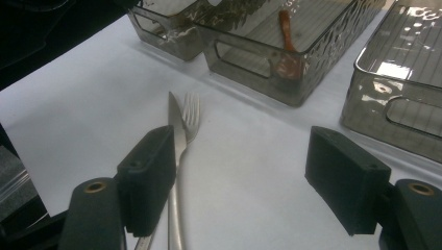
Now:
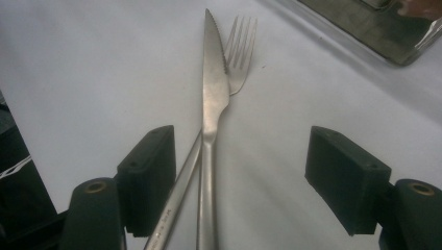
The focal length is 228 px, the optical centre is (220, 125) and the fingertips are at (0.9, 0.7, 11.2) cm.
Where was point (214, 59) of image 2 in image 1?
[175, 121]
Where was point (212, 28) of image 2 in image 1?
[172, 102]
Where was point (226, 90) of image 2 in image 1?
[184, 139]
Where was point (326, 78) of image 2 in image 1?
[251, 122]
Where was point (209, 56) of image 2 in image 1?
[171, 120]
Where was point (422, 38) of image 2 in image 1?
[298, 88]
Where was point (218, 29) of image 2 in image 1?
[177, 103]
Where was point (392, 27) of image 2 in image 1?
[281, 85]
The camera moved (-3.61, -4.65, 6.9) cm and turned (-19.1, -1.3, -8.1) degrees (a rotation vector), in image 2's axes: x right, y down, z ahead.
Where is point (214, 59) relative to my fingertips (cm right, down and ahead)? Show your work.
Same point in image 1: (175, 121)
Lens distortion: small
Corrected for the turn = (175, 121) rotated by (19.1, 1.3, 8.1) degrees = (184, 35)
Disparity in x = 184 - 214 = -30 px
Pixels from centre = 184 - 220 = -36 px
Depth = (focal length * move right - pixels from centre * move ahead) / disparity = (228 * (-3.61) - (-36) * 6.9) / (-30) = (-823.08 - (-248.4)) / (-30) = -574.68 / (-30) = 19.2 cm
Right of the camera = (x - centre x) * depth / focal length = (214 - 220) * 19.2 / 228 = -0.5 cm
Down from the camera = (y - centre y) * depth / focal length = (59 - 125) * 19.2 / 228 = -5.6 cm
From the fingertips = (right, down, depth) - fingertips = (-0.5, -5.6, 19.2) - (0.9, 0.7, 11.2) = (-1.4, -6.3, 8.0) cm
Between the fingers? no
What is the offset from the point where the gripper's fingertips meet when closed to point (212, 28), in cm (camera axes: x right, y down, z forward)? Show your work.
Same point in image 1: (172, 102)
Lens distortion: small
Corrected for the turn = (172, 102) rotated by (19.1, 1.3, 8.1) degrees = (183, 13)
Disparity in x = 183 - 212 = -29 px
Pixels from centre = 183 - 220 = -37 px
Depth = (focal length * move right - pixels from centre * move ahead) / disparity = (228 * (-3.61) - (-37) * 6.9) / (-29) = (-823.08 - (-255.3)) / (-29) = -567.78 / (-29) = 19.6 cm
Right of the camera = (x - centre x) * depth / focal length = (212 - 220) * 19.6 / 228 = -0.7 cm
Down from the camera = (y - centre y) * depth / focal length = (28 - 125) * 19.6 / 228 = -8.3 cm
From the fingertips = (right, down, depth) - fingertips = (-0.7, -8.3, 19.6) - (0.9, 0.7, 11.2) = (-1.6, -9.0, 8.4) cm
Between the fingers? no
